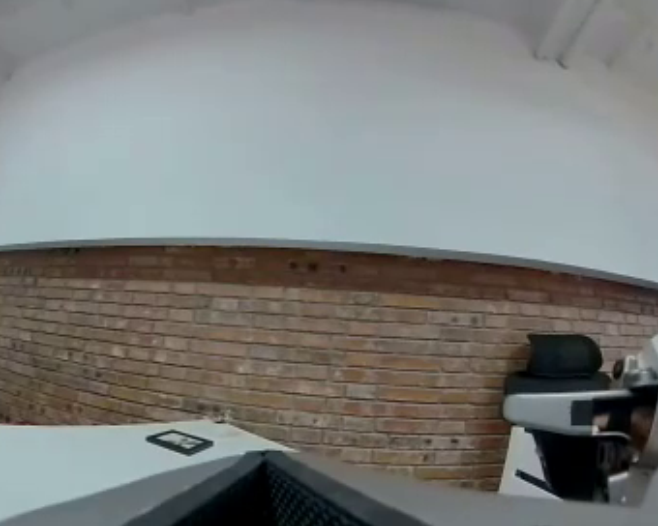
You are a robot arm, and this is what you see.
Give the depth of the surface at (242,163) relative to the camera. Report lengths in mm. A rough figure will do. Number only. 1121
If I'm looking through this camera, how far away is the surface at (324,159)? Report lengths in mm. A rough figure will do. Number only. 1145
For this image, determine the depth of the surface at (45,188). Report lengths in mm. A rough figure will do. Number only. 1050
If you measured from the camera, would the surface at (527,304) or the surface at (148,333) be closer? surface at (148,333)
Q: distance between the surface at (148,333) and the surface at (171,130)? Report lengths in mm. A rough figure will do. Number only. 929
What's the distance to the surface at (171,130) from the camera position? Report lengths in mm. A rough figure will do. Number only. 1163
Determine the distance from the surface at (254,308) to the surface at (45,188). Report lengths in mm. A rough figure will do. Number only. 1284
